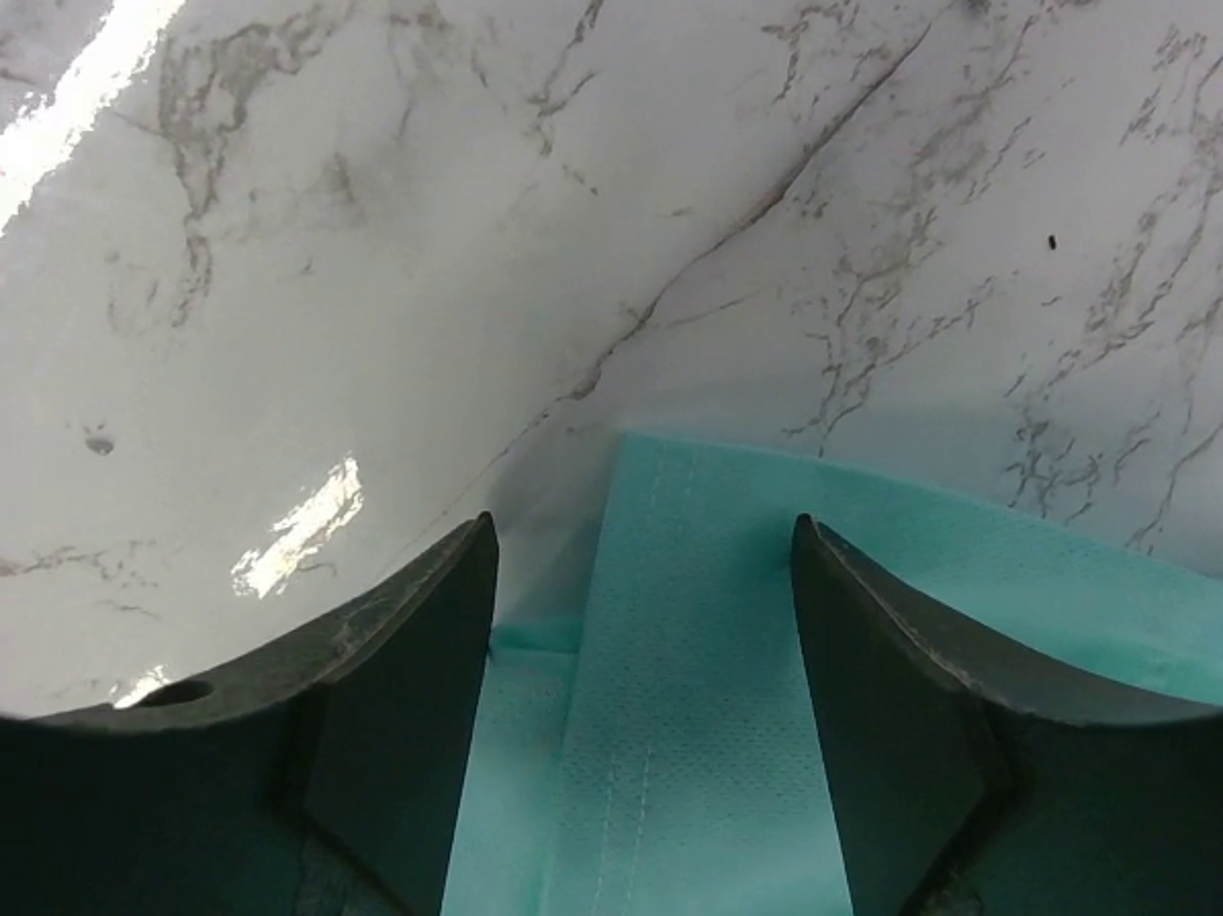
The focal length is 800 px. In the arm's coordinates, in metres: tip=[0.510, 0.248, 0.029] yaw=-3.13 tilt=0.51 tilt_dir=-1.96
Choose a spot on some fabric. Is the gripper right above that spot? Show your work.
Fabric: pixel (657, 788)
Going straight down, the gripper lands at: (636, 529)
Offset right in the picture ~ 0.000 m
Offset up in the picture ~ -0.049 m
Picture right, in the arm's axes = (cos(yaw), sin(yaw)) = (cos(-3.13), sin(-3.13)) = (-1.000, -0.012)
Picture up, in the arm's axes = (-sin(yaw), cos(yaw)) = (0.012, -1.000)
Move = offset right * picture right + offset up * picture up = 0.000 * (-1.000, -0.012) + (-0.049) * (0.012, -1.000) = (-0.001, 0.049) m
Goal = tip + move = (0.510, 0.248) + (-0.001, 0.049) = (0.509, 0.297) m
Length of the move = sqrt((-0.001)**2 + 0.049**2) = 0.049 m
Lined up (within 0.02 m)? 0.049 >= 0.02, so no
